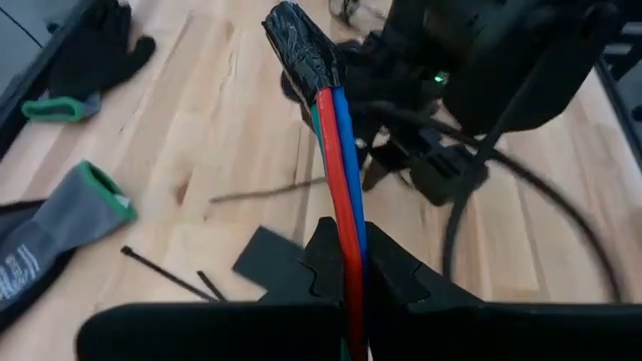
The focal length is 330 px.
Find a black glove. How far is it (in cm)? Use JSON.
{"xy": [96, 64], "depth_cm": 42.1}
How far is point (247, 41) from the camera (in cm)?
46.4
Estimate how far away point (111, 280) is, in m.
0.301
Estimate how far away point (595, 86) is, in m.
0.417
